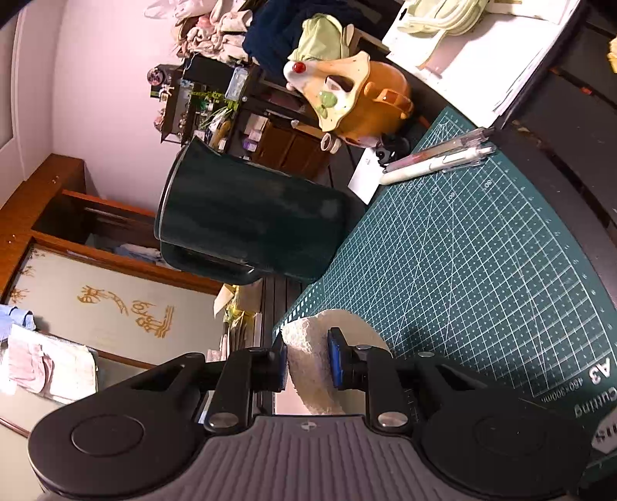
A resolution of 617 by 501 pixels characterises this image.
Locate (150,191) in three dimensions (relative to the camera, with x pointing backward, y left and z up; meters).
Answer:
(-2.422, 1.542, 0.757)

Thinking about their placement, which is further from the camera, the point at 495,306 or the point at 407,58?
the point at 407,58

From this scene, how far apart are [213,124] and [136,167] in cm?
103.0

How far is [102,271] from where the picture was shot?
1.74 m

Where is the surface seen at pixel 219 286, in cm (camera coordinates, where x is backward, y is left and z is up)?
(-210.7, 67.7, -12.7)

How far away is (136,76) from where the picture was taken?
1.59 meters

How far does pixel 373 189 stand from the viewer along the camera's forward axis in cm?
31.5

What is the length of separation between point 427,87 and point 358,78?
0.08 metres

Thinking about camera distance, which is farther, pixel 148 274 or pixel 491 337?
pixel 148 274

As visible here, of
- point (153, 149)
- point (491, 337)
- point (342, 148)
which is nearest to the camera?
point (491, 337)

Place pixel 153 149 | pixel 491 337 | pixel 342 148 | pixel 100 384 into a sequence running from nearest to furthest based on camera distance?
pixel 491 337, pixel 342 148, pixel 100 384, pixel 153 149

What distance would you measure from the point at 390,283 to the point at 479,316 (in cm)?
10.1

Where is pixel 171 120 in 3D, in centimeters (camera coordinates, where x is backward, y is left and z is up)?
(-188.5, 110.9, 119.9)

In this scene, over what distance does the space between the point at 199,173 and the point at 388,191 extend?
21.5cm

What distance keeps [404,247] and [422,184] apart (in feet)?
0.20

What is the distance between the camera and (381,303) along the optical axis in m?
0.26

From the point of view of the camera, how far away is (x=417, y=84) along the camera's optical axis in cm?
27.1

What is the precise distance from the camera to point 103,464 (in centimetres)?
3.3

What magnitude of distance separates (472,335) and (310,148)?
78.04 inches

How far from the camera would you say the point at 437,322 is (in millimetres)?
189

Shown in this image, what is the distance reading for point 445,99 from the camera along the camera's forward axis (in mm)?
220

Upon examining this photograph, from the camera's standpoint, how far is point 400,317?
22.7cm

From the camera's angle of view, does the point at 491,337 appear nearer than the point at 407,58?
Yes
